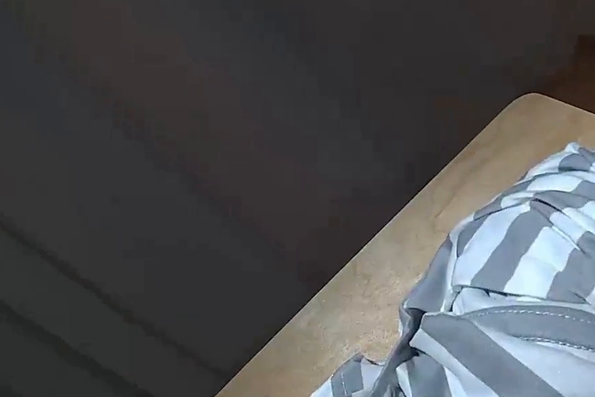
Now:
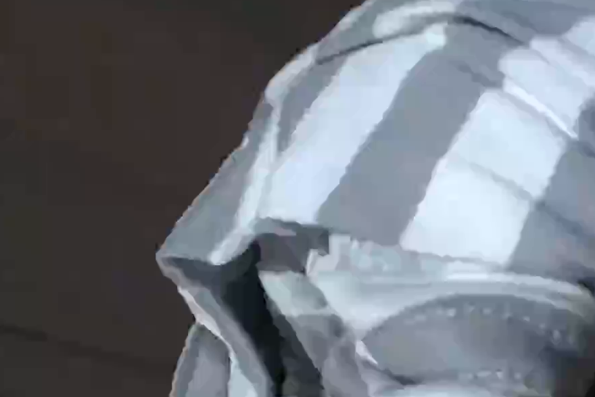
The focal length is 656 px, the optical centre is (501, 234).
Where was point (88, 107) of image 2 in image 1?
[193, 107]
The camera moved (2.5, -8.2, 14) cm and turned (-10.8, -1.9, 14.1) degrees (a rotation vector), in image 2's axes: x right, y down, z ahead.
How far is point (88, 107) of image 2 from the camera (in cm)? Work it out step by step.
In image 1: (193, 107)
Lens distortion: too large to triangulate
Depth ≈ 67.7 cm
